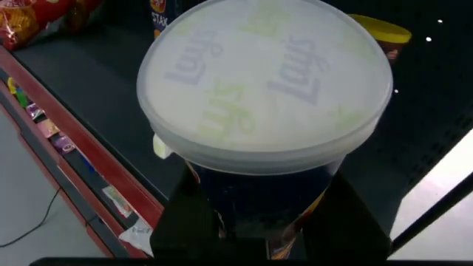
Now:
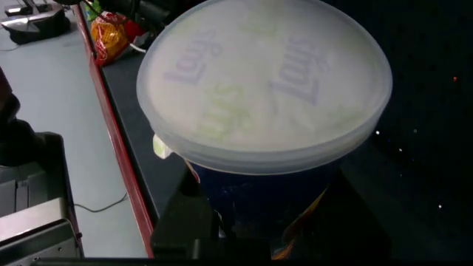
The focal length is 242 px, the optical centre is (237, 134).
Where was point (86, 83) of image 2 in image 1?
out of view
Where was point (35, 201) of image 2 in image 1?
out of view
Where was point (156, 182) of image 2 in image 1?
[97, 121]
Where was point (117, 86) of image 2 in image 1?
[37, 64]
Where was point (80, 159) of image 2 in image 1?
out of view
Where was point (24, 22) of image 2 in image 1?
out of view
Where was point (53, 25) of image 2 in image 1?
out of view
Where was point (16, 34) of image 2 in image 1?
out of view
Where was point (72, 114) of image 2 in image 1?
out of view
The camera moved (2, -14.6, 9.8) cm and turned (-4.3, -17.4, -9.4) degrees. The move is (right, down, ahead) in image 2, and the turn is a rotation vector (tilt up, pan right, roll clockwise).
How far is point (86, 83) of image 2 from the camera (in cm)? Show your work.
Match in image 1: out of view, so can't triangulate
Depth by eye ≈ 183.8 cm
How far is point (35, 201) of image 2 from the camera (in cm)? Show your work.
Match in image 1: out of view, so can't triangulate
Depth by eye ≈ 46.9 cm
